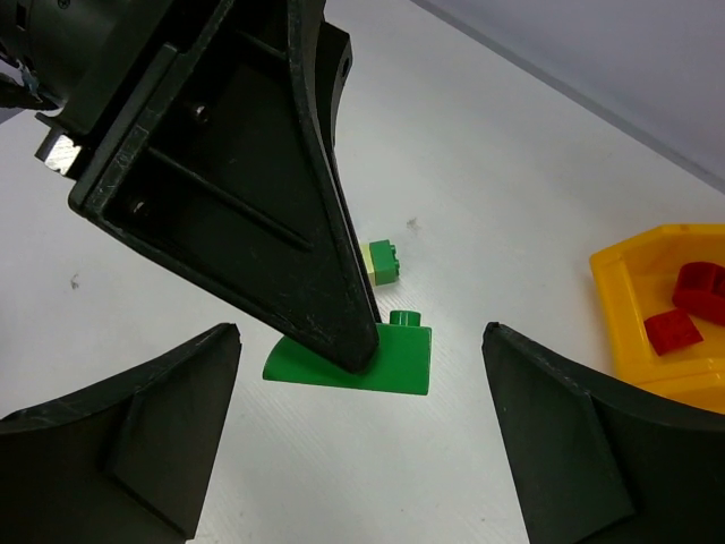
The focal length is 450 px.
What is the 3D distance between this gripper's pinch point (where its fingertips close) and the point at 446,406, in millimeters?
264

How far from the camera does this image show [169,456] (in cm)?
9.8

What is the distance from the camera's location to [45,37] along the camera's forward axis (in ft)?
0.420

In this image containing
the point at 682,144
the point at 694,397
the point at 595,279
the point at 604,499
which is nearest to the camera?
the point at 604,499

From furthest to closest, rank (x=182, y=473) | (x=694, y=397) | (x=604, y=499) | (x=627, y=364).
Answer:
(x=627, y=364), (x=694, y=397), (x=182, y=473), (x=604, y=499)

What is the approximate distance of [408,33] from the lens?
59.1 cm

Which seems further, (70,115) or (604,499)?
(70,115)

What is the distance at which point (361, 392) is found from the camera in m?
0.392

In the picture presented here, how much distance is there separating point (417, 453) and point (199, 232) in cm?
31.0

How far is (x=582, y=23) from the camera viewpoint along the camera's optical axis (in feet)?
1.597

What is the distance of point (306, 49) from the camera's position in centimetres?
11.4

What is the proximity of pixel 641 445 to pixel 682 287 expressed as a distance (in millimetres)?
399

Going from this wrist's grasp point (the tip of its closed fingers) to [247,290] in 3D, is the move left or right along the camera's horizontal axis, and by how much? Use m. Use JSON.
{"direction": "left", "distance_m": 0.030}

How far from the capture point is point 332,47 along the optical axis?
0.163m

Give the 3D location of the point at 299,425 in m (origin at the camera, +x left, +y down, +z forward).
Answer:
(0.051, 0.134, 0.384)

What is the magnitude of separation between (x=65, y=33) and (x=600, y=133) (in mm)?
521

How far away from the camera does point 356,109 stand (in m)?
0.536

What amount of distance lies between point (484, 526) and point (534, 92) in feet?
1.526

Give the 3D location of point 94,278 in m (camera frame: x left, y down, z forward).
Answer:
(0.274, 0.008, 0.460)

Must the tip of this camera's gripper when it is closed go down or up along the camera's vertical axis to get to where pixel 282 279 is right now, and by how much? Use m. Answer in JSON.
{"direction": "up", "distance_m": 0.018}

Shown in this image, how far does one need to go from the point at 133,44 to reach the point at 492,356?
0.130 meters

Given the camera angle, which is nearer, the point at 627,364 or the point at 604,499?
the point at 604,499

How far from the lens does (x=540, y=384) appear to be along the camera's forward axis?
0.100m

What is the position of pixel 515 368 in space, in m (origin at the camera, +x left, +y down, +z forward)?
(-0.041, 0.026, 0.116)

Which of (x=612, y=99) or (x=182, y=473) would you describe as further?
(x=612, y=99)

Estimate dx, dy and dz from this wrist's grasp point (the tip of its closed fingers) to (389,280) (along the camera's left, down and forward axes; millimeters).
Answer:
(-29, -11, 279)

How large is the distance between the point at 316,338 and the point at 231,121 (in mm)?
62
